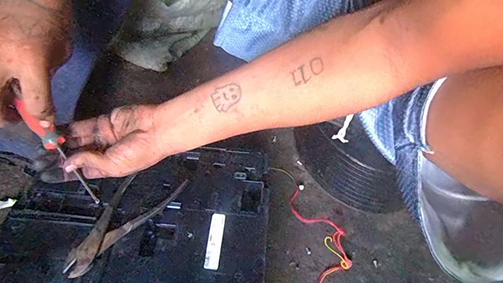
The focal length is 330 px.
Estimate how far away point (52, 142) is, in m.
0.360
